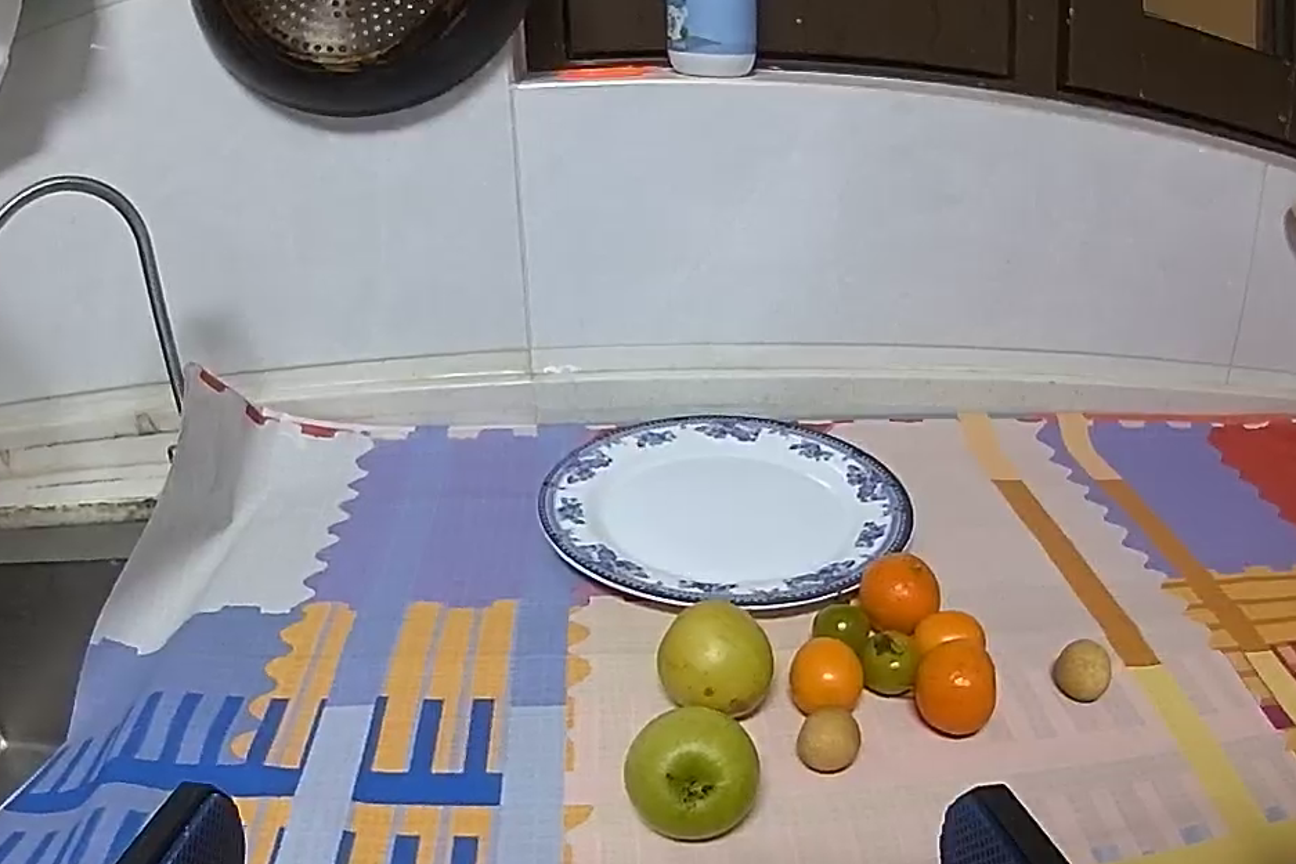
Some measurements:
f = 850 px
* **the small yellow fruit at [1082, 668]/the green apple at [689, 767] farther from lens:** the small yellow fruit
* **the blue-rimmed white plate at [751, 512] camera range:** 50.2 centimeters
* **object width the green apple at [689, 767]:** 4.8 centimeters
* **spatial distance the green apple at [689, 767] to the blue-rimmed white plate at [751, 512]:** 24.0 centimeters
